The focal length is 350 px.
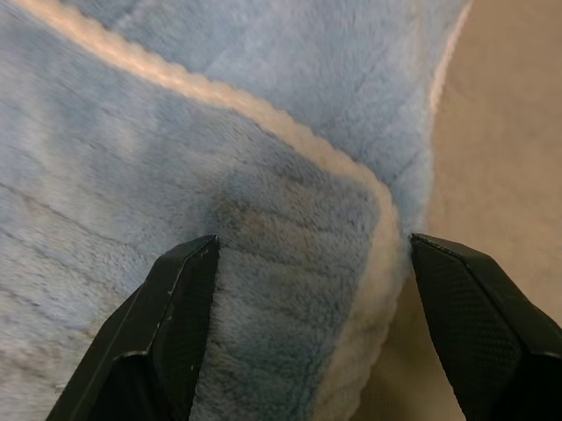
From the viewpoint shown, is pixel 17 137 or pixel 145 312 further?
pixel 17 137

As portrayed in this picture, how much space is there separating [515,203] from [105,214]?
131 mm

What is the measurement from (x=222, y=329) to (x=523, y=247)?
97 millimetres

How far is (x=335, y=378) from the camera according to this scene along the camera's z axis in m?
0.085

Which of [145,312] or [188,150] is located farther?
[188,150]

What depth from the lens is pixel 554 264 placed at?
10.7 centimetres

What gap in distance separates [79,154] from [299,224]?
67 mm

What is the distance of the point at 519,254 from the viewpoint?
108 mm

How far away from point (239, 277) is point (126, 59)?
0.244ft

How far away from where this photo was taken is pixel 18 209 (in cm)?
9.5

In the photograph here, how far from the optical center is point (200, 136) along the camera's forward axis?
10.1 cm

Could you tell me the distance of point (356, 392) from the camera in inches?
3.43

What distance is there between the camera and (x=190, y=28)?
0.352 feet

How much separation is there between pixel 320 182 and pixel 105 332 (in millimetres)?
65

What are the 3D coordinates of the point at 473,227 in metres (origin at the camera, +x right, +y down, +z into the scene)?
(0.061, 0.005, 0.108)

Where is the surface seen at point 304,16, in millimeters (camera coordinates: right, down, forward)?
(8, -62, 108)

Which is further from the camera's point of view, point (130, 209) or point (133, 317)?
point (130, 209)

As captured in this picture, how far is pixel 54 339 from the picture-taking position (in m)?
0.084

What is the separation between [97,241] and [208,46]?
67mm

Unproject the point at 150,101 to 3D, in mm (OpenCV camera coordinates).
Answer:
(-39, -34, 103)

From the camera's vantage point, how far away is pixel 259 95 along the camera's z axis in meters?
0.104
